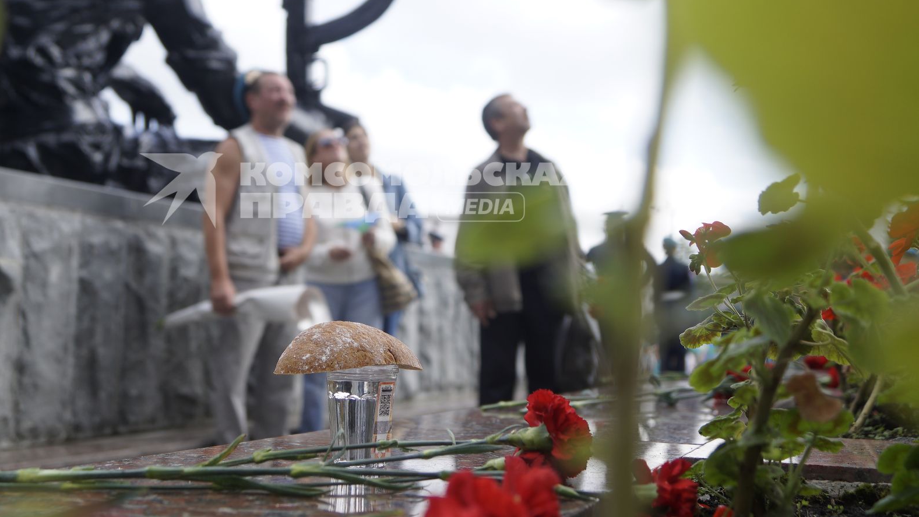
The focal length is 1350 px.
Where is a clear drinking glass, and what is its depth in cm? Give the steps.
Location: (361, 407)
Endpoints: (351, 459), (369, 366)
Span in the image = sqrt((369 - 351)**2 + (459 - 366)**2) = 95 px
Physical span ~ 8.3 cm
Distance = focal length * physical span / span in the image = 1350 * 8.3 / 95 = 117.9 cm
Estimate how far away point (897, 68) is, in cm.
68.6
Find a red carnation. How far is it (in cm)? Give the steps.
Location: (560, 431)
Endpoints: (538, 390), (583, 471)
Span in the image = sqrt((583 - 538)**2 + (471 - 390)**2) = 93 px
Physical span ~ 7.2 cm
Distance = focal length * physical span / span in the image = 1350 * 7.2 / 93 = 104.5 cm
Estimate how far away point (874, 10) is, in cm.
68.6
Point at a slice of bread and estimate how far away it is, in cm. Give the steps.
Location: (343, 350)
Endpoints: (280, 357), (414, 352)
Span in the image = sqrt((414 - 280)**2 + (357 - 352)**2) = 134 px
Physical span ~ 11.8 cm
Distance = focal length * physical span / span in the image = 1350 * 11.8 / 134 = 118.9 cm
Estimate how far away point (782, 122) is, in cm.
68.3
